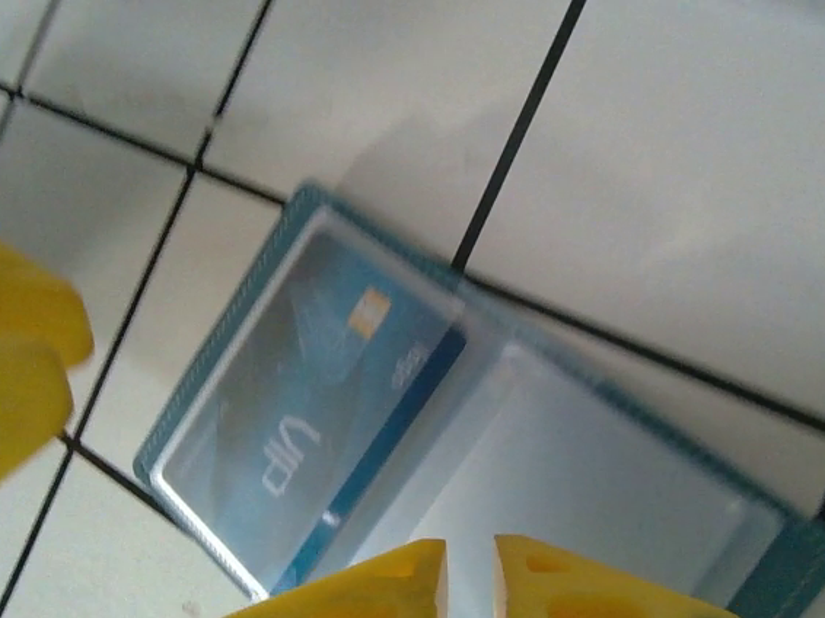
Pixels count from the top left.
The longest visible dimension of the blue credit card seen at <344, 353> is 88 millimeters.
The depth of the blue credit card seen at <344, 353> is 149 millimeters.
